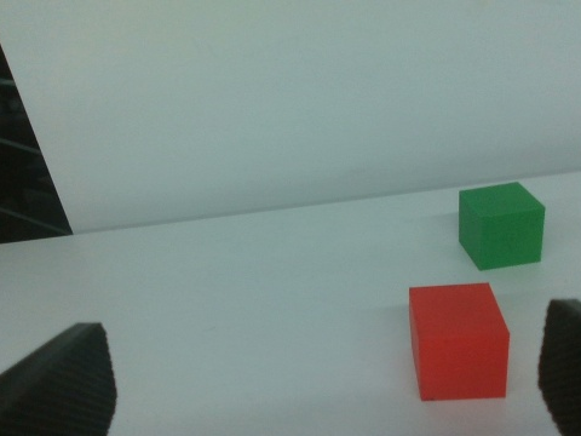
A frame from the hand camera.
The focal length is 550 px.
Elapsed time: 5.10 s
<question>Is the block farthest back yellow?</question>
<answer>No, it's green.</answer>
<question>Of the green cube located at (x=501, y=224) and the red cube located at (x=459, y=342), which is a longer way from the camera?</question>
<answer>The green cube.</answer>
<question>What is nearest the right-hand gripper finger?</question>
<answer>A red cube</answer>
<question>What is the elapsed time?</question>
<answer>The elapsed time is 5.10 s.</answer>
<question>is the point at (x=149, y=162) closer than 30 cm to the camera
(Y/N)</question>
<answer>N.</answer>
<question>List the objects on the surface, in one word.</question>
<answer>Cubes</answer>
